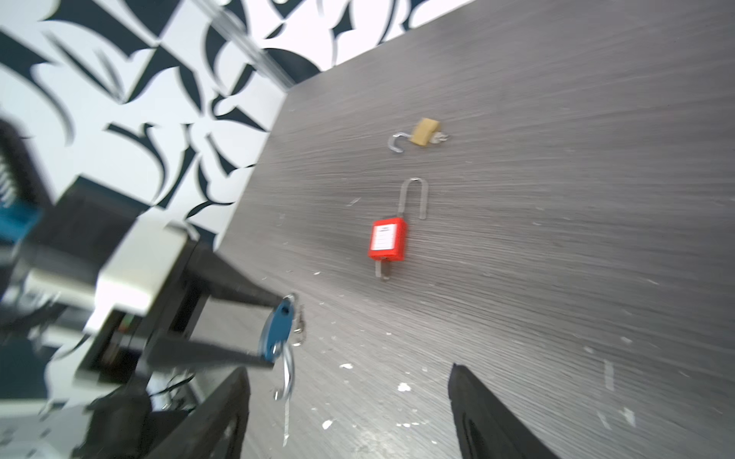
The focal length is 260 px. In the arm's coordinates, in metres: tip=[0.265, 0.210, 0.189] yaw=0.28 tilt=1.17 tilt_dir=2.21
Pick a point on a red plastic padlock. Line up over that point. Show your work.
Red plastic padlock: pixel (386, 251)
Going straight down, the gripper lands at: (487, 394)
Offset right in the picture ≈ -0.066 m
Offset up in the picture ≈ 0.136 m
Picture right, in the arm's axes = (cos(yaw), sin(yaw)) = (cos(0.28), sin(0.28)) = (0.961, 0.276)
Picture up, in the arm's axes = (-sin(yaw), cos(yaw)) = (-0.276, 0.961)
Move = offset right · picture right + offset up · picture up = -0.066 · (0.961, 0.276) + 0.136 · (-0.276, 0.961) = (-0.101, 0.112) m
Goal = tip + move = (0.265, 0.210) + (-0.101, 0.112) = (0.164, 0.322) m
Distance to move = √((-0.101)² + 0.112²) = 0.151 m
Lined up already (within 0.02 m)? 0.151 ≥ 0.02, so no
